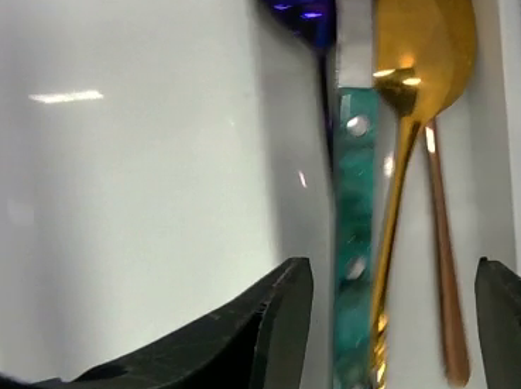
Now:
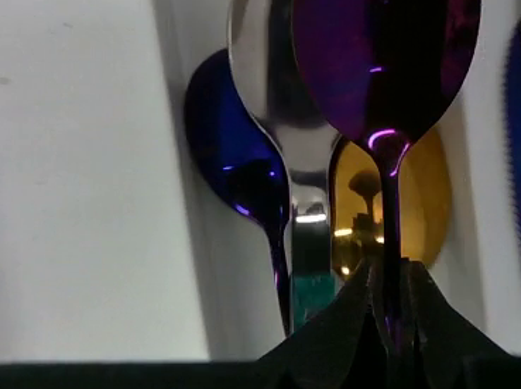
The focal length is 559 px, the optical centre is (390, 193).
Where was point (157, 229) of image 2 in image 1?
[212, 57]
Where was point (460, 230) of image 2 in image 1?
[484, 72]
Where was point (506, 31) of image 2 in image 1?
out of view
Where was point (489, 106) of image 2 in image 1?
out of view
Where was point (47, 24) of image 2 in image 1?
out of view
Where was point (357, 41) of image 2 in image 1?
out of view
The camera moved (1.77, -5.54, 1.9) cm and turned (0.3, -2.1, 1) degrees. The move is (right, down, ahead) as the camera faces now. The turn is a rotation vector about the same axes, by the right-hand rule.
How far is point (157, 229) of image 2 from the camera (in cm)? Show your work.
Match in image 1: (212, 57)
Lens distortion: small
Without the rotation = (212, 57) rotated by (-0.3, 2.1, -1) degrees = (232, 64)
Disparity in y = 64 - 229 = -165 px
Pixels from centre = 64 - 193 = -129 px
Depth = (focal length · move down - pixels from centre · move ahead) / disparity = (559 · (-5.54) - (-129) · 1.9) / (-165) = (-3096.86 - (-245.1)) / (-165) = -2851.76 / (-165) = 17.3 cm
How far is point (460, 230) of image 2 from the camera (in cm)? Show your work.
Match in image 1: (484, 72)
Lens distortion: small
Without the rotation = (484, 72) rotated by (-0.3, 2.1, -1) degrees = (503, 72)
Disparity in y = 72 - 230 = -158 px
Pixels from centre = 72 - 193 = -121 px
Depth = (focal length · move down - pixels from centre · move ahead) / disparity = (559 · (-5.54) - (-121) · 1.9) / (-158) = (-3096.86 - (-229.9)) / (-158) = -2866.96 / (-158) = 18.1 cm
